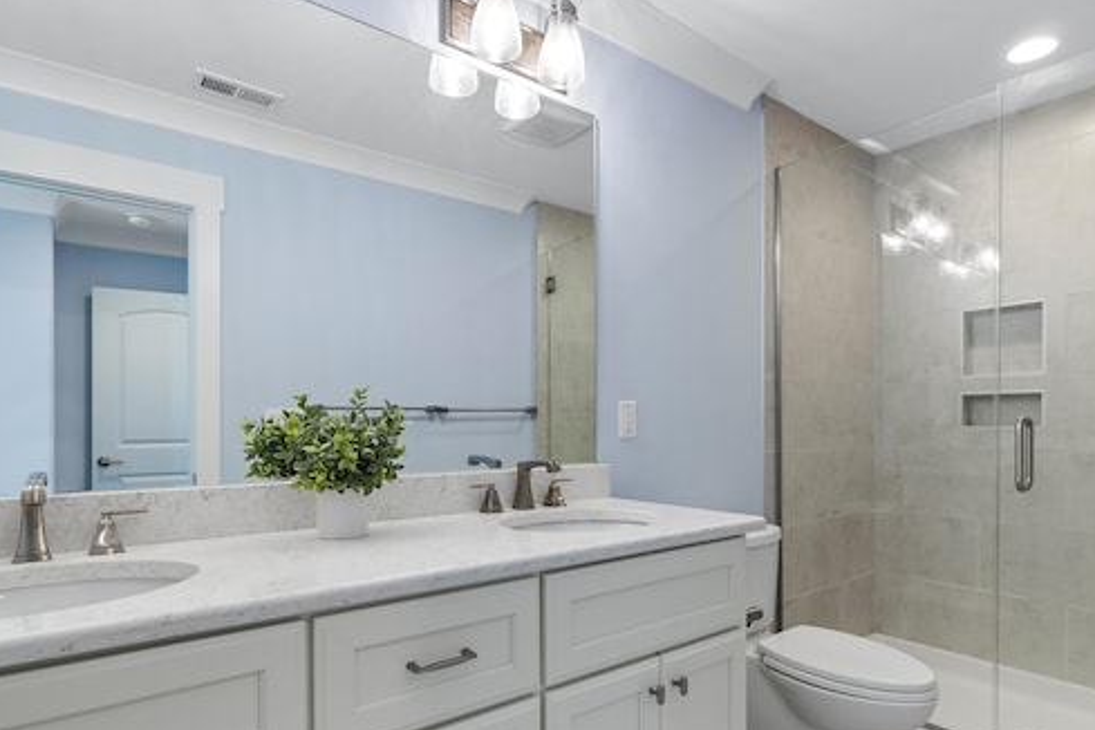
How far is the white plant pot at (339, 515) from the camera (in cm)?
126.5
